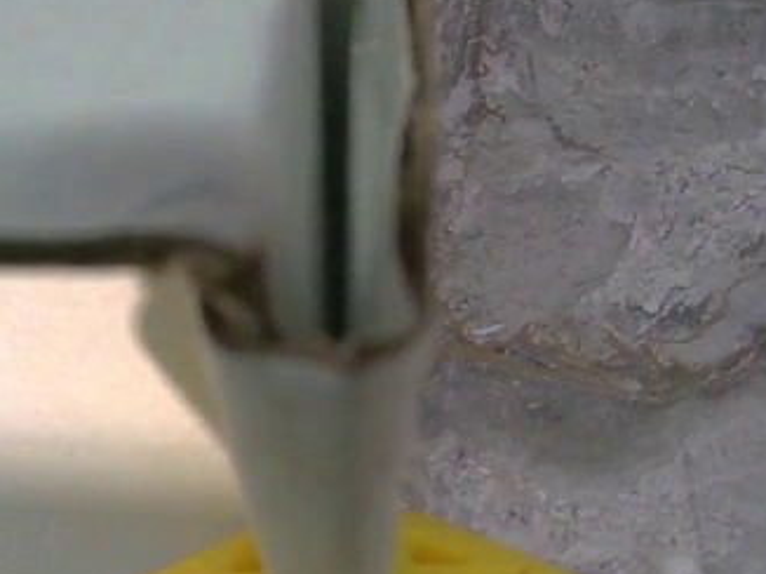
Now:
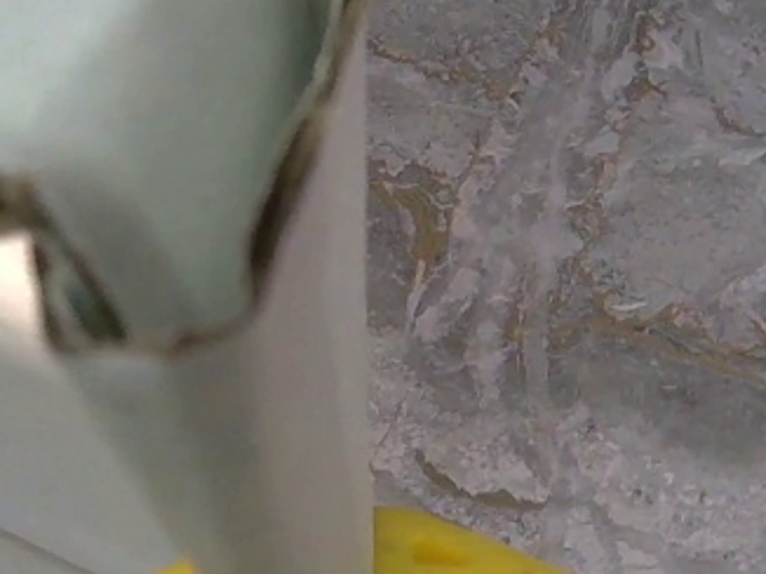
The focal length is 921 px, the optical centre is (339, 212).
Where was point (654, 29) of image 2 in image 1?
[487, 54]
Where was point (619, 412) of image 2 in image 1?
[487, 436]
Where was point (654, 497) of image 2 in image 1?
[529, 516]
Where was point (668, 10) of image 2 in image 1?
[499, 35]
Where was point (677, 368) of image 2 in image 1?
[539, 385]
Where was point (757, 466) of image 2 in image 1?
[624, 474]
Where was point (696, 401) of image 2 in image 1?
[560, 416]
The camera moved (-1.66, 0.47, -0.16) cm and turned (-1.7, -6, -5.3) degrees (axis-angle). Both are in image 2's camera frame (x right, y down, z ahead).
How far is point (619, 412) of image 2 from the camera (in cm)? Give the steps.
In image 1: (487, 436)
Lens distortion: small
Corrected for the turn = (487, 436) rotated by (1.7, 6, 5.3) degrees = (566, 429)
Parallax in x = 566 - 619 = -53 px
Pixels from centre = 566 - 339 = 227 px
Depth = (focal length · move right - pixels from centre · move ahead) / parallax = (921 · (-1.66) - 227 · (-0.16)) / (-53) = (-1528.86 - (-36.32)) / (-53) = -1492.54 / (-53) = 28.2 cm
